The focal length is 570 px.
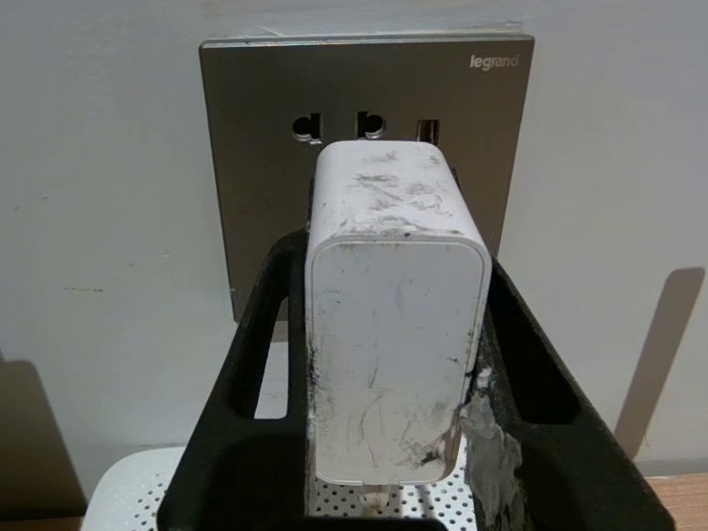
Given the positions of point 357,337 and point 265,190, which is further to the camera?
point 265,190

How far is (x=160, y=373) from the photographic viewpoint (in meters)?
0.21

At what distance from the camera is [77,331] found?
19.5 centimetres

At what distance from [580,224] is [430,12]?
87mm

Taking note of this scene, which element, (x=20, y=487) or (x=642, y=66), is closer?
(x=642, y=66)

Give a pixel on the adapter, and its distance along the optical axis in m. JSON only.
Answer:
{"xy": [393, 321], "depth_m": 0.095}

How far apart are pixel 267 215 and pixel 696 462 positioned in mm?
240

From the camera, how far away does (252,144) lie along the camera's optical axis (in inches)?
6.21

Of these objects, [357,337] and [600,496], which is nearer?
[600,496]

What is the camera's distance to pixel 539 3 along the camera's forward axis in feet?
0.51

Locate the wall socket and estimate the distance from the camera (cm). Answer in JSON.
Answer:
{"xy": [262, 130], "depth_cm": 15.6}

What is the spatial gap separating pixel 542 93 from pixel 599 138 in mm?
25

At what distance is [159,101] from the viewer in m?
0.16

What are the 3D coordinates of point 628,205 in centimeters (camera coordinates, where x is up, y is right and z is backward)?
(2.0, 9.1, -19.1)

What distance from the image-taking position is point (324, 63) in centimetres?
14.9

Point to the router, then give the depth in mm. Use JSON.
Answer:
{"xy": [123, 512], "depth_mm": 203}

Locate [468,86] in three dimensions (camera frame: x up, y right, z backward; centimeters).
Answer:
(4.9, 3.1, -15.6)

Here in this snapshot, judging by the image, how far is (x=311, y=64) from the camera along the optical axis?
0.15 m

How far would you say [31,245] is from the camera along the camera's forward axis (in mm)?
176

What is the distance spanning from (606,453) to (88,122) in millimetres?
153
